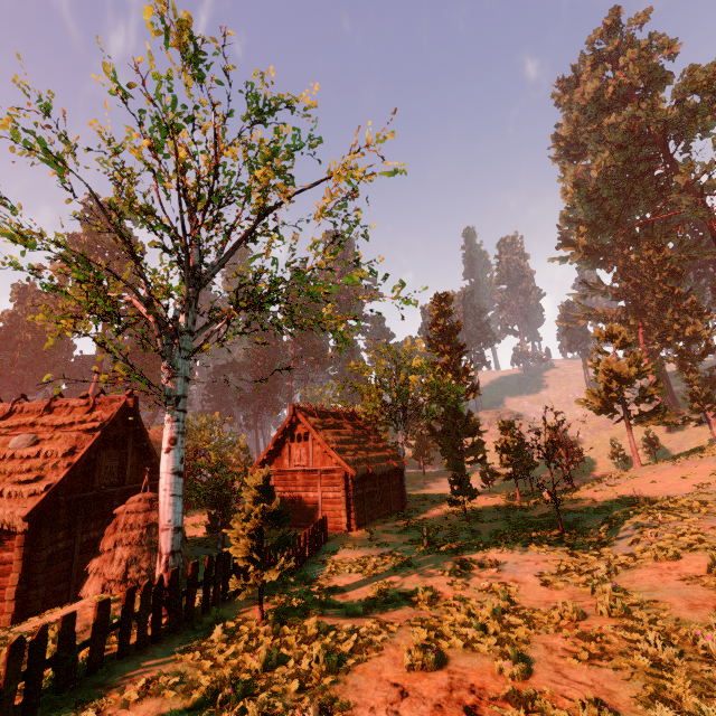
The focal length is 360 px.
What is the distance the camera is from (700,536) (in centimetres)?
1117

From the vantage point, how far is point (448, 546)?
1677 centimetres

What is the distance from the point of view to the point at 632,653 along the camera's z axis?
6.05 meters

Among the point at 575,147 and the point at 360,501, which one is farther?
the point at 575,147

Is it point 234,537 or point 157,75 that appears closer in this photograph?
point 157,75

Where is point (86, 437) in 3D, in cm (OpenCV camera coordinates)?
(-1105, 326, 1459)

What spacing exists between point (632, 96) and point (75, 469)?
78634 millimetres

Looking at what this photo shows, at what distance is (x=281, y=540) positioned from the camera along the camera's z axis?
9469mm

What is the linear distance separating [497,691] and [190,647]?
635cm

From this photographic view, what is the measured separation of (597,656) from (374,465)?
18.8 meters

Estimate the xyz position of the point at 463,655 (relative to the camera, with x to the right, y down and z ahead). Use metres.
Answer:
(2.00, 5.61, 6.76)

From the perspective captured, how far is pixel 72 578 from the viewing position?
1317 cm

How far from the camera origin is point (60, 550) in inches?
507

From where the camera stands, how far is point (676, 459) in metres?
26.7

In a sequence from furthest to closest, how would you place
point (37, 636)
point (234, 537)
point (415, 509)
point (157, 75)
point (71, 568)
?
point (415, 509) > point (71, 568) > point (234, 537) > point (157, 75) > point (37, 636)

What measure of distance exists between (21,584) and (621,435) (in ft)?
210

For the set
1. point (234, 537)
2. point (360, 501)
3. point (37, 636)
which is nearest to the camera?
point (37, 636)

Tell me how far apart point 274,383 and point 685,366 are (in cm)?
6372

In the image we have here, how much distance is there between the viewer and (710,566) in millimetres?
8789

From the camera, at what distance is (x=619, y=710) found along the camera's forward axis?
4.80 m

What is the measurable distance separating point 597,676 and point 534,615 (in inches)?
119

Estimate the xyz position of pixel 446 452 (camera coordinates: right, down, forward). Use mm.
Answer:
(8664, 9209, 34875)

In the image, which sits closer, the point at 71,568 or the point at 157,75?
the point at 157,75
